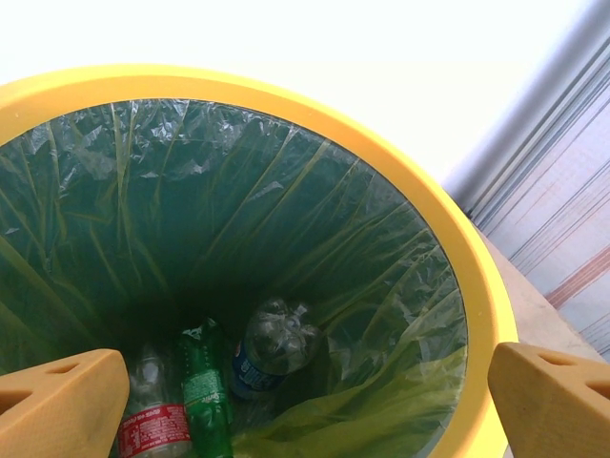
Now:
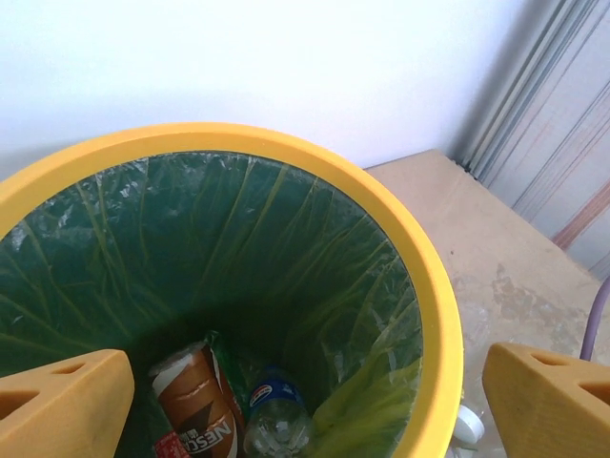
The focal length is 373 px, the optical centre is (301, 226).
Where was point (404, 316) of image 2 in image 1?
[442, 305]
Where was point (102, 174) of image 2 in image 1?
[139, 103]
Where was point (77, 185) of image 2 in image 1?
[111, 107]
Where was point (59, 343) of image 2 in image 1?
[47, 278]
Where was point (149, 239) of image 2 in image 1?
[165, 192]
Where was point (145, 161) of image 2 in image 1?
[185, 104]
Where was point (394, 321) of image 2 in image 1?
[427, 311]
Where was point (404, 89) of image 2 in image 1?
[424, 123]
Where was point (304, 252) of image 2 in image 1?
[326, 238]
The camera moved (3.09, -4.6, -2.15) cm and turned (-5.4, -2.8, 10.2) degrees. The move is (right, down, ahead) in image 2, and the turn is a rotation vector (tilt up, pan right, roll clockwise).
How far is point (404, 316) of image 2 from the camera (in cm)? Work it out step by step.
Same point in image 1: (442, 305)
Lens distortion: small
Without the rotation = (442, 305) rotated by (5.4, 2.8, -10.2) degrees = (470, 242)
Disparity in y = 242 − 316 = -74 px
Pixels from centre = 242 − 226 = 16 px
Depth = (focal length × move down − pixels from centre × move ahead) / disparity = (373 × (-4.6) − 16 × (-2.15)) / (-74) = (-1715.8 − (-34.4)) / (-74) = -1681.4 / (-74) = 22.7 cm
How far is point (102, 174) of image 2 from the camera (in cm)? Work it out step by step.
Same point in image 1: (139, 103)
Lens distortion: small
Without the rotation = (139, 103) rotated by (5.4, 2.8, -10.2) degrees = (133, 96)
Disparity in y = 96 − 174 = -78 px
Pixels from centre = 96 − 226 = -130 px
Depth = (focal length × move down − pixels from centre × move ahead) / disparity = (373 × (-4.6) − (-130) × (-2.15)) / (-78) = (-1715.8 − 279.5) / (-78) = -1995.3 / (-78) = 25.6 cm
